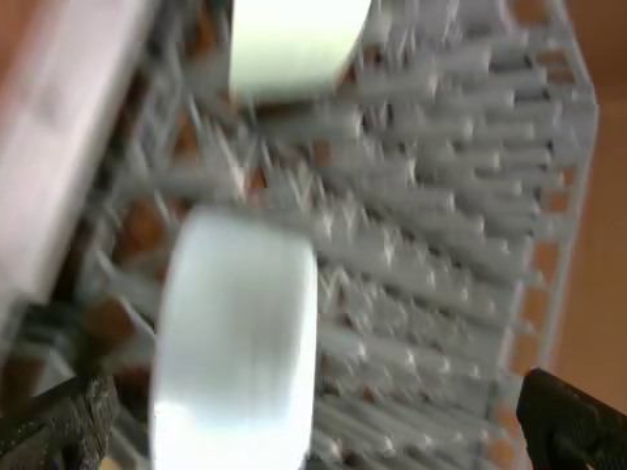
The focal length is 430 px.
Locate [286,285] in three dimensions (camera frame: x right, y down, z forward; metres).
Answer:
(-0.009, 0.018, 0.149)

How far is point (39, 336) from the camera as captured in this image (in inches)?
7.58

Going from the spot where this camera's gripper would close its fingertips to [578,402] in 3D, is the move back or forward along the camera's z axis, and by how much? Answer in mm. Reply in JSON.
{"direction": "back", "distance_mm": 20}

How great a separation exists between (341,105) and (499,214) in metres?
0.272

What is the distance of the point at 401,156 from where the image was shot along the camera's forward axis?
361 millimetres

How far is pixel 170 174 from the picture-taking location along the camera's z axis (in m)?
0.222

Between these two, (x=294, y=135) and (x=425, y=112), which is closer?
(x=294, y=135)

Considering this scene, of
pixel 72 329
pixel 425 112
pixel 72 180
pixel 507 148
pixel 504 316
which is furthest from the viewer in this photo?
pixel 504 316

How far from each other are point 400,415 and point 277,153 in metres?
0.266

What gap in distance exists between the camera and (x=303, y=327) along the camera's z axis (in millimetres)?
146

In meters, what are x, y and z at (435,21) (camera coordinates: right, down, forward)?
(0.107, -0.187, 0.366)

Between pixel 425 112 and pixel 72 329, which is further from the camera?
pixel 425 112

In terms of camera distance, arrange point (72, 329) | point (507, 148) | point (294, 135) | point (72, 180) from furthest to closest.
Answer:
point (507, 148) → point (294, 135) → point (72, 329) → point (72, 180)

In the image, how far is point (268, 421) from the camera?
0.463 ft

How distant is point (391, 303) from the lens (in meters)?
0.372

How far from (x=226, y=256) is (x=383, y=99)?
23.5cm

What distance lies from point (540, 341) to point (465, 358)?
0.265ft

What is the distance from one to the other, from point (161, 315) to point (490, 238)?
1.461 feet

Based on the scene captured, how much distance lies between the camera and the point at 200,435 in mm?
133

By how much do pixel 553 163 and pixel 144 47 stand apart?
0.456 m

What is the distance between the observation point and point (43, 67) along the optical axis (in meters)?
0.153

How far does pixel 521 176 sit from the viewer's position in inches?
17.70

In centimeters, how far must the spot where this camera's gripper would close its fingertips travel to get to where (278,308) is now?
5.1

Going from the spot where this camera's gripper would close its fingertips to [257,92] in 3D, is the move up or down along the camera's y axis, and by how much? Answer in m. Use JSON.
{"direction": "up", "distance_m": 0.096}

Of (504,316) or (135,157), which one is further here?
(504,316)

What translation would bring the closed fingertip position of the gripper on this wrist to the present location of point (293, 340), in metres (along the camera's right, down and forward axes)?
(-0.007, 0.001, 0.048)

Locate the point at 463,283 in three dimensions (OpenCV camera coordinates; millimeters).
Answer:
(166, 54, 467)
